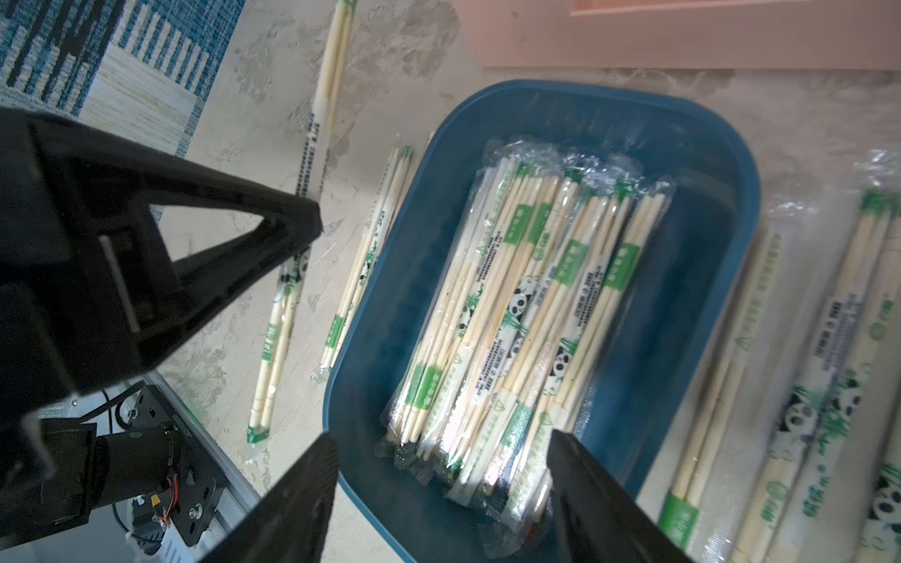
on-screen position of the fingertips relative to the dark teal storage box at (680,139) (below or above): below
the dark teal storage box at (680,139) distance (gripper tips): 0.173 m
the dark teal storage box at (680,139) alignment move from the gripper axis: right: 0.114 m, up: 0.076 m
